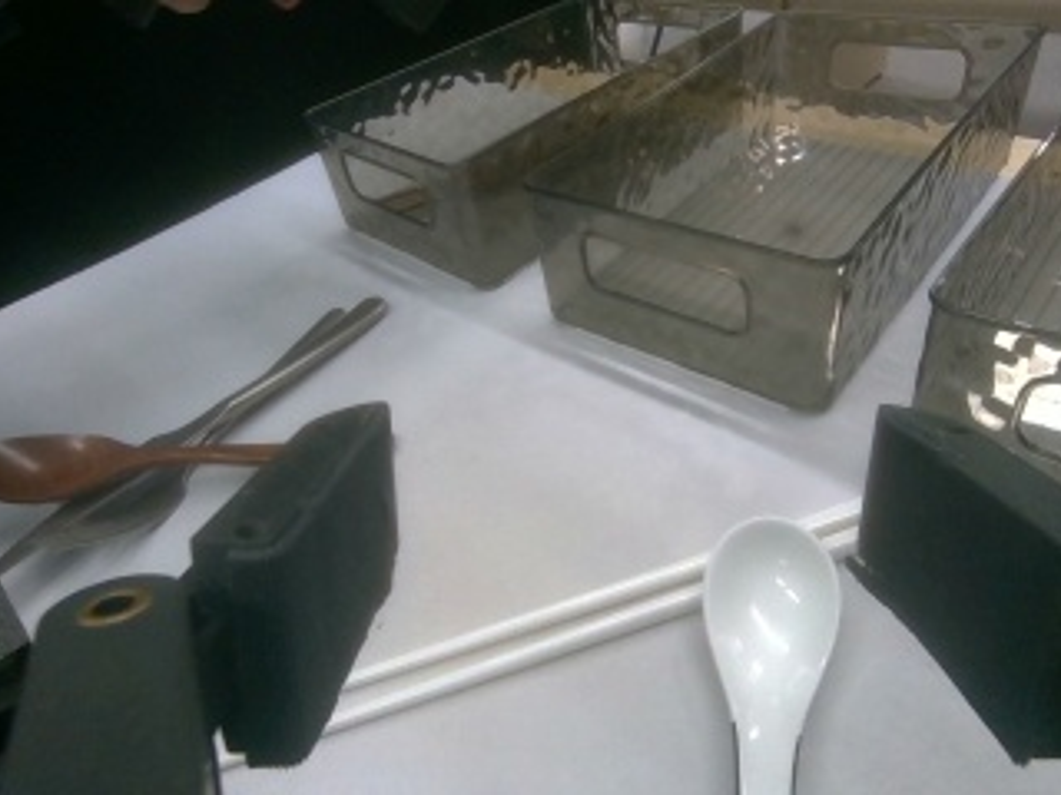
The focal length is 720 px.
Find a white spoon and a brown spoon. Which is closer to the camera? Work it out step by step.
White spoon: at (770, 571), depth ≈ 23.8 cm
Brown spoon: at (24, 468), depth ≈ 30.4 cm
Depths: 23.8 < 30.4
Answer: white spoon
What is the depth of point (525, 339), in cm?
37.2
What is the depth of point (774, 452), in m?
0.292
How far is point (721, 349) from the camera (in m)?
0.310
